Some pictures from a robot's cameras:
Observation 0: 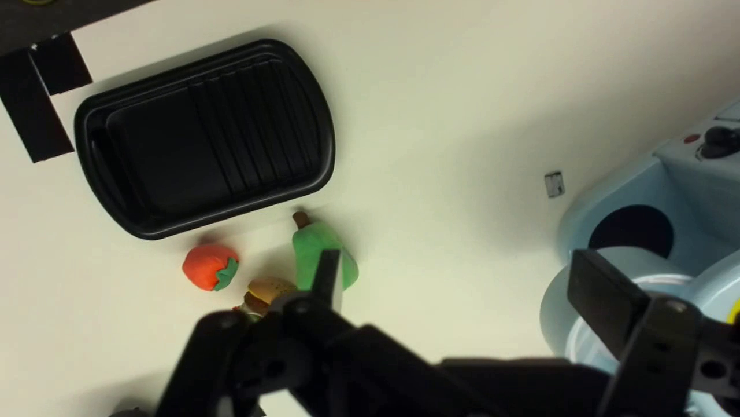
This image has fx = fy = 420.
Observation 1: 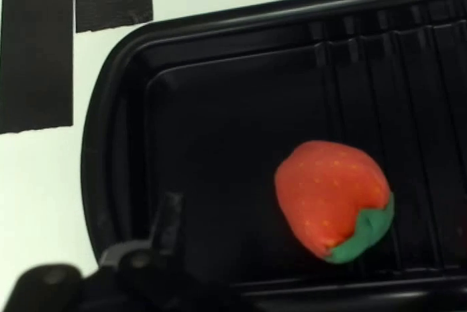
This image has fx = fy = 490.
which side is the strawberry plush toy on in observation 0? left
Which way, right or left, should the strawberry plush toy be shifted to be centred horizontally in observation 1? left
